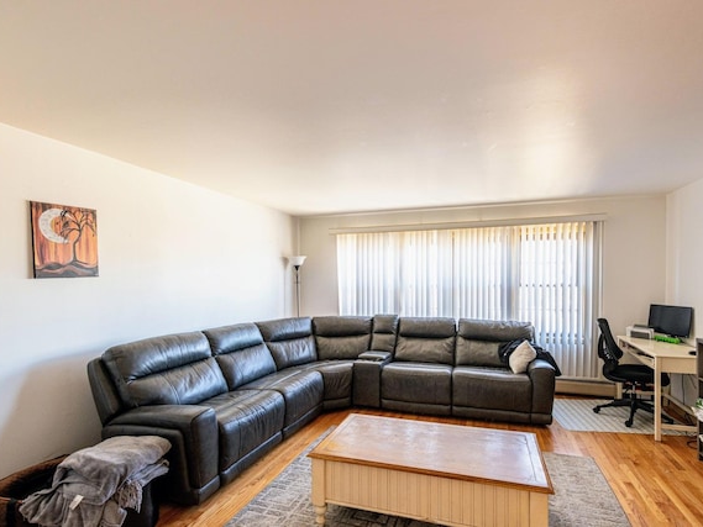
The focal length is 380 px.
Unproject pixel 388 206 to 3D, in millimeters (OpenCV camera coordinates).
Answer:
(496, -757, 5035)

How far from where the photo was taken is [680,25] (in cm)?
133

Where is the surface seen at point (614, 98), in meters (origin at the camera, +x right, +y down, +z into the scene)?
(1.33, -0.84, 1.89)

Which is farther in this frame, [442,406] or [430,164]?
[442,406]

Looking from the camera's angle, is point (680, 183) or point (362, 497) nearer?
point (362, 497)

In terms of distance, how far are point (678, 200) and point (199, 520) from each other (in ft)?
17.2

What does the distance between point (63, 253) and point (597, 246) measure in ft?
17.3

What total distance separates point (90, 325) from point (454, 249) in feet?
13.3

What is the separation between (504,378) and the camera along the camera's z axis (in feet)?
12.3

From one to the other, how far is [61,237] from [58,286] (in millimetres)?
342

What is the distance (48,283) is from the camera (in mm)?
2595

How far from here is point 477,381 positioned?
3.81 meters

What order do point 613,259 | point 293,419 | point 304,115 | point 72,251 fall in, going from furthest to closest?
point 613,259 → point 293,419 → point 72,251 → point 304,115

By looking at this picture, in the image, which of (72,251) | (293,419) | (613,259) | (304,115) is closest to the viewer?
(304,115)

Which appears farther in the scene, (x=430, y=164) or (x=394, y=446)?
(x=430, y=164)

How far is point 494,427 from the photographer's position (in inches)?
142

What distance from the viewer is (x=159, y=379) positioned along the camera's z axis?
282 cm

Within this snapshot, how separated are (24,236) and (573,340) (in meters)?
5.36

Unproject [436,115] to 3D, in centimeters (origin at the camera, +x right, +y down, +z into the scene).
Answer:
(48, -84, 214)

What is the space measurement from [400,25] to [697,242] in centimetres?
398

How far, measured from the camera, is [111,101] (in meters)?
2.02

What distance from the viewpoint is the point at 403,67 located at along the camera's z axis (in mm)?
1647

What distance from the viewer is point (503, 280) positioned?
482 centimetres
